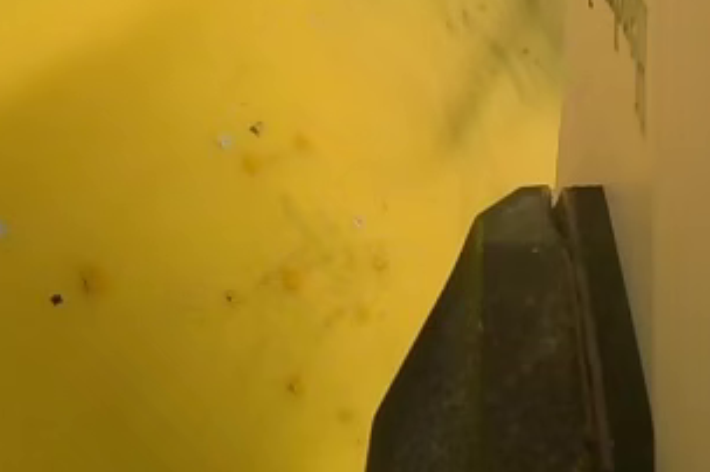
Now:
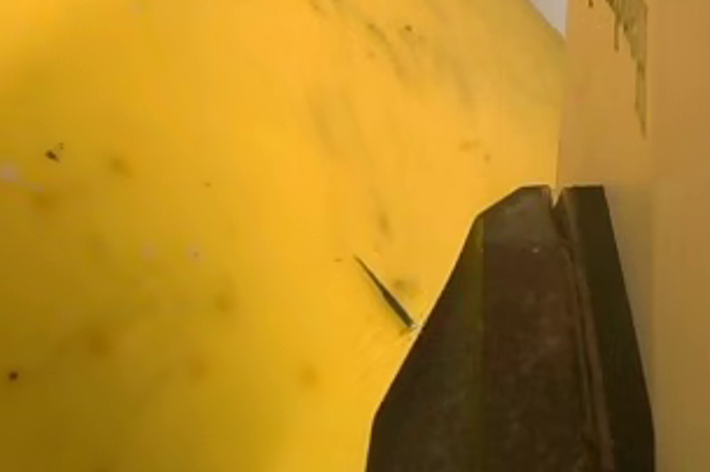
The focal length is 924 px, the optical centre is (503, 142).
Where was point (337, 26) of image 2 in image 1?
[467, 46]
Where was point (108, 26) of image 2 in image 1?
[293, 33]
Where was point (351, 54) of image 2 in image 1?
[478, 70]
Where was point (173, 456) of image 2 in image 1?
[343, 379]
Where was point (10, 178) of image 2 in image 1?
[227, 147]
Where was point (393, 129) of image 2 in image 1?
[512, 138]
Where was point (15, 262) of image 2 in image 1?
[231, 211]
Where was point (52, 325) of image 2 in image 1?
[257, 263]
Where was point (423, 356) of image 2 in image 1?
on the gripper
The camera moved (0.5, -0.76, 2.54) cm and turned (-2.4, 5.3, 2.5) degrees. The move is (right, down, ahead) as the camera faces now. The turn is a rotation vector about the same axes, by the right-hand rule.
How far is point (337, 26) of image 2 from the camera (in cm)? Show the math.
In image 1: (467, 46)
Lens distortion: small
With the camera's turn undone = (467, 46) rotated by (2.4, -5.3, -2.5) degrees = (375, 9)
Parallax in x = 375 - 337 = 38 px
Pixels from centre = 375 - 503 = -128 px
Depth = (focal length · move right - pixels from centre · move ahead) / parallax = (924 · 0.5 - (-128) · 2.54) / 38 = (462 - (-325.12)) / 38 = 787.12 / 38 = 20.7 cm
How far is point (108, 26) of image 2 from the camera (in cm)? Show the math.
In image 1: (293, 33)
Lens distortion: small
With the camera's turn undone = (293, 33) rotated by (2.4, -5.3, -2.5) degrees = (194, 2)
Parallax in x = 194 - 108 = 86 px
Pixels from centre = 194 - 503 = -309 px
Depth = (focal length · move right - pixels from centre · move ahead) / parallax = (924 · 0.5 - (-309) · 2.54) / 86 = (462 - (-784.86)) / 86 = 1246.86 / 86 = 14.5 cm
